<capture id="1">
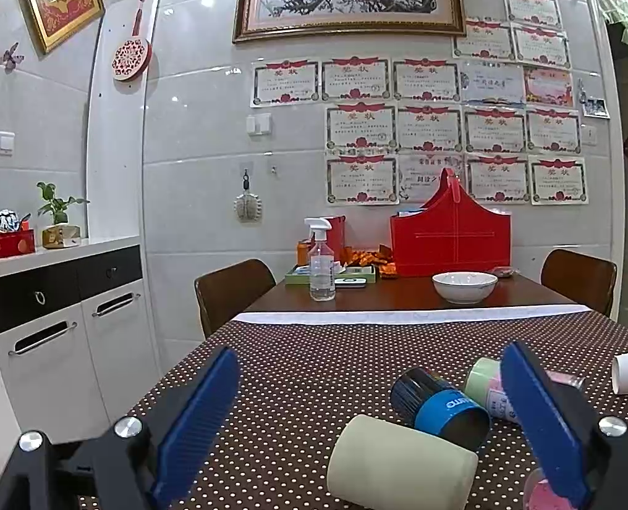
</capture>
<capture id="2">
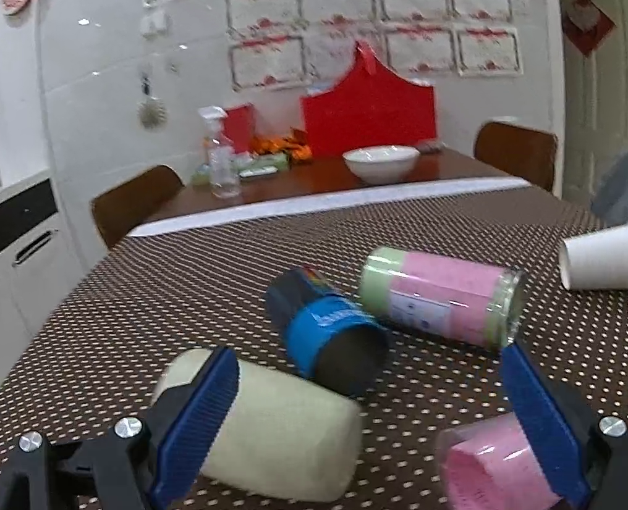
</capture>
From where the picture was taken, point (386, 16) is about 1151mm away.
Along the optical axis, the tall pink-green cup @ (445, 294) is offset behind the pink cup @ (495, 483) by 152mm.
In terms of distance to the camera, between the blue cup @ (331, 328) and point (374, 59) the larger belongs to point (374, 59).
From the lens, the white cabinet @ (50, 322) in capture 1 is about 1025mm away.
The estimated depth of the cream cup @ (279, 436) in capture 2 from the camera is 175mm.
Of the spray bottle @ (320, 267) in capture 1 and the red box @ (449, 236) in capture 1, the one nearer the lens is the spray bottle.
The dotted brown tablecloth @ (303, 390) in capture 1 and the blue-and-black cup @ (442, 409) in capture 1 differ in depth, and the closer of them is the blue-and-black cup.
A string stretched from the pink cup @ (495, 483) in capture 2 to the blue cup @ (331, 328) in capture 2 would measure 147mm.
